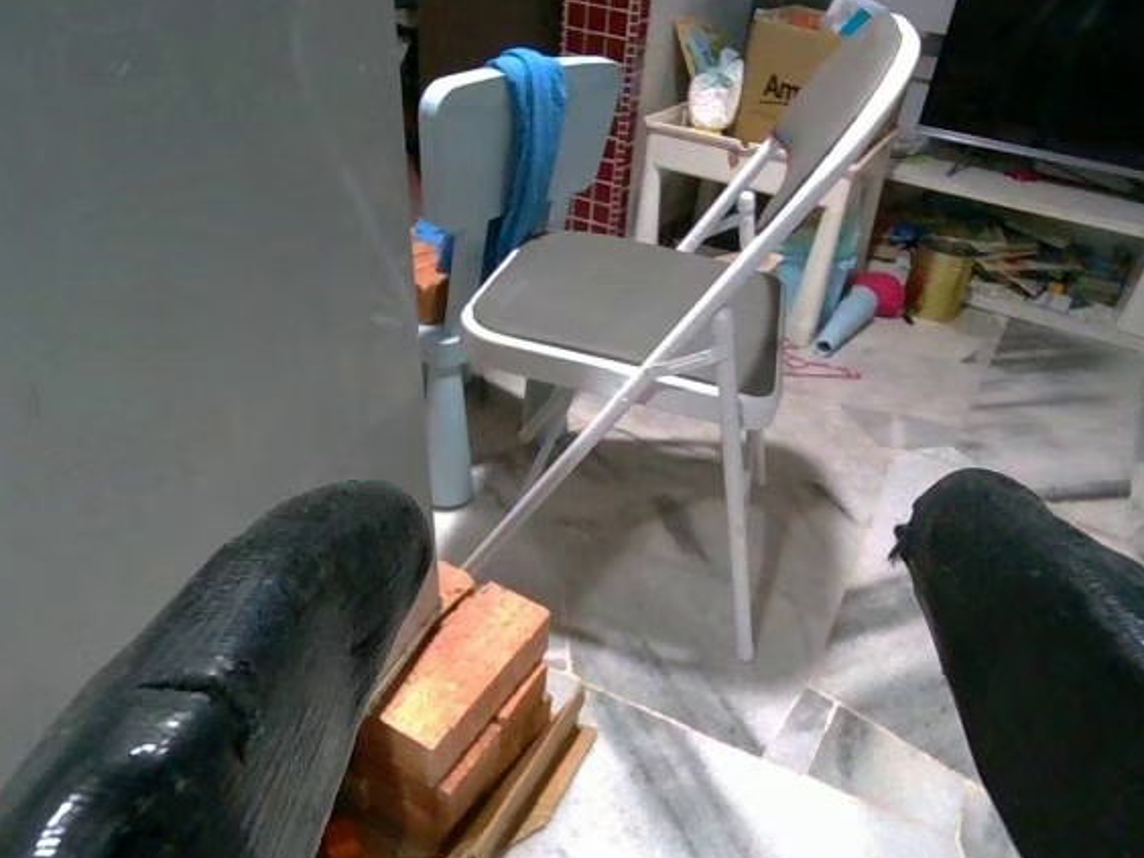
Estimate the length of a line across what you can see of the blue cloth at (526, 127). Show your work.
True size: about 23.5 cm
Edges: (524, 243), (528, 50)
Size in pixels = sqrt((528 - 524)^2 + (243 - 50)^2) = 193 px
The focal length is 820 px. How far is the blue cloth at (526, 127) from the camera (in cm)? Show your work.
Distance from the camera = focal length * true size / size in pixels = 820 * 23.5 / 193 = 99.8 cm
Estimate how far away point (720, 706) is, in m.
1.01
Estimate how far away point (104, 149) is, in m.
0.35
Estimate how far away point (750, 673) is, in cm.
105.5
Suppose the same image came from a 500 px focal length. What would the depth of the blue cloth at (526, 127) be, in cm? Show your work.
Distance from the camera = focal length * true size / size in pixels = 500 * 23.5 / 193 = 60.9 cm
